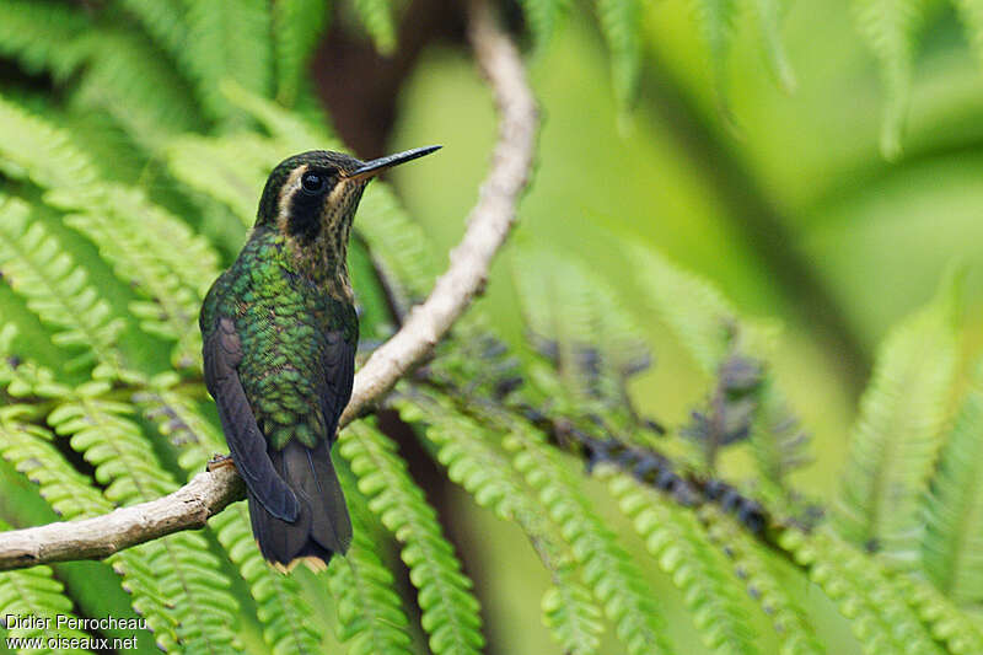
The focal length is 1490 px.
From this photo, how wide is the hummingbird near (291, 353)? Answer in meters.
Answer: about 0.027 m
